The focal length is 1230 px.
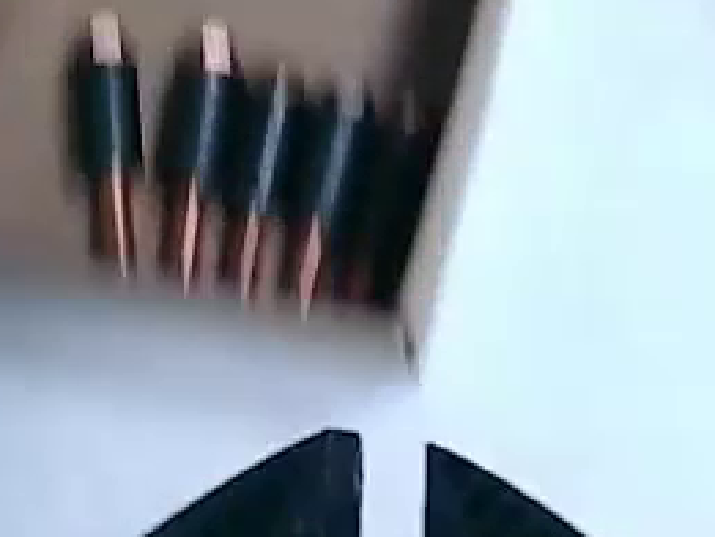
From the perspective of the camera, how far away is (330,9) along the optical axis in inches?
14.37

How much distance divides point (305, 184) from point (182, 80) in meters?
0.048

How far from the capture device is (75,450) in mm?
338

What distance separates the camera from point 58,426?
0.340 m

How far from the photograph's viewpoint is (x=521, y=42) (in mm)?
358

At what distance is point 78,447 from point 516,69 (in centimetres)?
16.2

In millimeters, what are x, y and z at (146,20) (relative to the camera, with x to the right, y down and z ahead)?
(-62, -73, 373)

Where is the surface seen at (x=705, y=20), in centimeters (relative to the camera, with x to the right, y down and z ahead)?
(10.1, -7.2, 35.4)

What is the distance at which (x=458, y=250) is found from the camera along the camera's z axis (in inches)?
13.50

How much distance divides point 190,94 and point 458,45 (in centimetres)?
7.7

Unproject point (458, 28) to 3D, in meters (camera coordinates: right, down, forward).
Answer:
(0.029, -0.069, 0.357)

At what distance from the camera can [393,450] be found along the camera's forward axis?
1.082 feet

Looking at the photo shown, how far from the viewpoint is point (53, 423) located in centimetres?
34.0

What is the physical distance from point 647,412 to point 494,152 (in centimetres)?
8.5

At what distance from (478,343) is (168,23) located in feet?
0.437

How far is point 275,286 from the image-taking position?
0.339 meters

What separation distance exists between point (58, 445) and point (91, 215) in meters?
0.065

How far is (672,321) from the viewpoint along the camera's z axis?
0.331m
